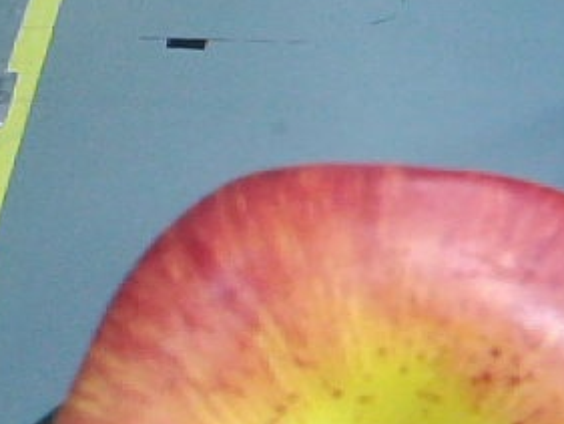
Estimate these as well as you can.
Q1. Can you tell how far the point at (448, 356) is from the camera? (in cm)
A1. Roughly 9cm.

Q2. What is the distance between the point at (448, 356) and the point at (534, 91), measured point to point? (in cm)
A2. Roughly 146cm.

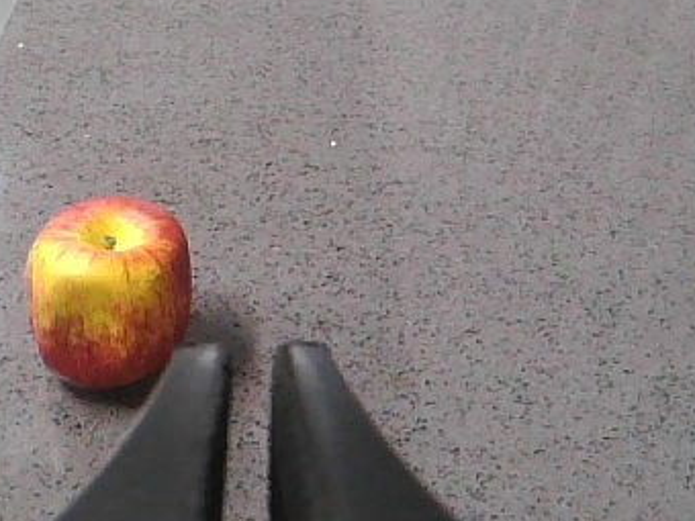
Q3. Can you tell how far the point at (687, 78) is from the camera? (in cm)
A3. Roughly 68cm.

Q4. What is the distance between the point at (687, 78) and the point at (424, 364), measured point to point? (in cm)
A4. Roughly 33cm.

